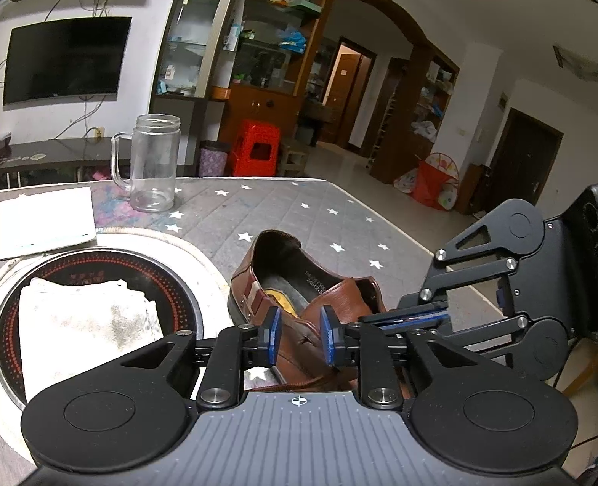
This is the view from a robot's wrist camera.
The depth of the point at 281,74 is 238 centimeters.
The depth of the point at 220,398 is 6 centimeters.
The depth of the point at 231,104 is 210 centimeters.
The depth of the point at 445,148 is 359 centimeters.
The depth of the point at 419,137 is 359 centimeters.
The depth of the point at 250,83 is 224 centimeters.
Measured from the camera, the point at 430,170 is 347 centimeters away.
The Euclidean distance from the point at 430,170 to the point at 281,74 measures 230 centimeters.
